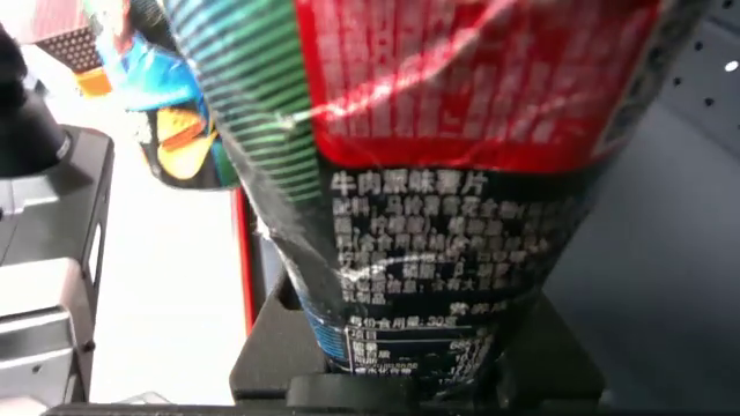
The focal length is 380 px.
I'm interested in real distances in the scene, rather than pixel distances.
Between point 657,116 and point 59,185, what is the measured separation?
557 mm

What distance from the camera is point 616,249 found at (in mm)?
220

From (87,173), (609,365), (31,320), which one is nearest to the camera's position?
(609,365)

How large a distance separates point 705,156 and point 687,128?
0.077 feet

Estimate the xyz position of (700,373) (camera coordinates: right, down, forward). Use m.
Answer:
(0.156, 0.079, 0.177)

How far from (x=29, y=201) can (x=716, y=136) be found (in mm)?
595

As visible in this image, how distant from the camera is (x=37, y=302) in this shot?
1.050 ft

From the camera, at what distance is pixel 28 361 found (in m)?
0.31

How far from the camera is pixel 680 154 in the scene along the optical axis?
253 mm

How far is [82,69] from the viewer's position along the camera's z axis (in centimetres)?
61.1

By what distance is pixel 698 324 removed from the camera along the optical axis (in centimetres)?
19.0

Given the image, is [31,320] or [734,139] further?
[31,320]

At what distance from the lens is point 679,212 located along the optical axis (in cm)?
22.8

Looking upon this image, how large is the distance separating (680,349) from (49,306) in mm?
447

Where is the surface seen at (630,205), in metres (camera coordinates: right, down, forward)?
(0.165, -0.001, 0.236)

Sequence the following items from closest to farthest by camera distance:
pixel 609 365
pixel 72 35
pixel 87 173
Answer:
1. pixel 609 365
2. pixel 87 173
3. pixel 72 35

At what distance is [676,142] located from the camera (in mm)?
259

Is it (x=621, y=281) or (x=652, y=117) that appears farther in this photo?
(x=652, y=117)

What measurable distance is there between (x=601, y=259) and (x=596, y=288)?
0.02 m

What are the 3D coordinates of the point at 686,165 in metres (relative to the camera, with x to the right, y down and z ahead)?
(0.210, -0.027, 0.247)

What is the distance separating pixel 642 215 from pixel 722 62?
11.0cm

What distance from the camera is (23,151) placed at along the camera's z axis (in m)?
0.38

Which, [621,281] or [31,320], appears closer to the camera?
[621,281]
